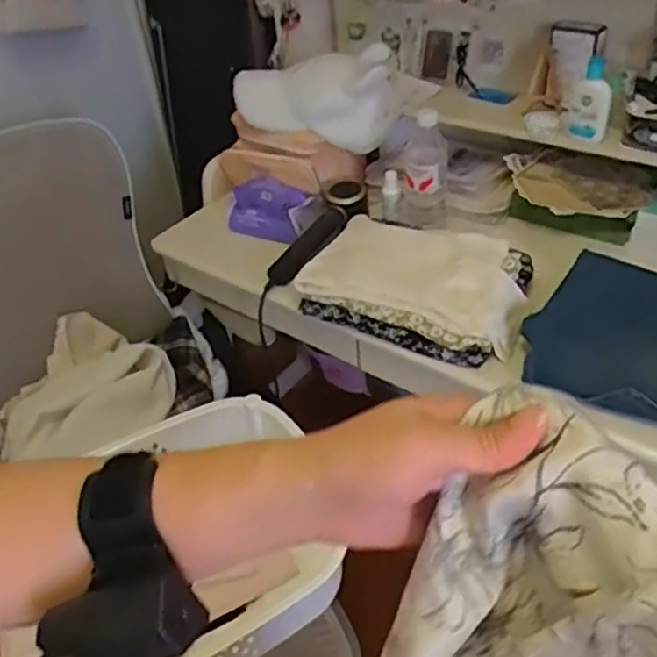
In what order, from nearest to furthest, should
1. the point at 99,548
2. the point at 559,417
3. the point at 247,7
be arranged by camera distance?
the point at 559,417 < the point at 99,548 < the point at 247,7

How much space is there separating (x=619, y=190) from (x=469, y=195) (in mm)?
232

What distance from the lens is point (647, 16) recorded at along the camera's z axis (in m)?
0.97

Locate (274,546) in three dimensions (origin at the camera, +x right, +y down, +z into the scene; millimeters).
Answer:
(-25, 100, 308)

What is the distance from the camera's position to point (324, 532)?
11.62 inches

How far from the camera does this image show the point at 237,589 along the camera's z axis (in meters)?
0.78

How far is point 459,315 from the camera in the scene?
0.90m

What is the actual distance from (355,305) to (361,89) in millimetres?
398

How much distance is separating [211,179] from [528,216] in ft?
1.92

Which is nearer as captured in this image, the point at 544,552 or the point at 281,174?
the point at 544,552

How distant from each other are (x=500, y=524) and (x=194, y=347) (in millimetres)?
977

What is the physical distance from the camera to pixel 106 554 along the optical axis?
301 mm

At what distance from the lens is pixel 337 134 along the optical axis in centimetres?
114.5

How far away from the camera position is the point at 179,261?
121.8 cm

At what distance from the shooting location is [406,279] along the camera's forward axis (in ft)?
3.11

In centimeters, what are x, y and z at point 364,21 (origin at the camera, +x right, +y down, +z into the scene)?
(6.8, -58.6, 126.4)

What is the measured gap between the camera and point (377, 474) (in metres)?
0.27

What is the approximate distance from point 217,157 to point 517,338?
644mm

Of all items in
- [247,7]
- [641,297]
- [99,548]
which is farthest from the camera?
[247,7]

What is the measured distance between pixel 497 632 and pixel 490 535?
65 mm

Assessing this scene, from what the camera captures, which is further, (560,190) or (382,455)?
(560,190)

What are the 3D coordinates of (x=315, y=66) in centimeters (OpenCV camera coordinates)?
(-2.2, -44.3, 111.8)
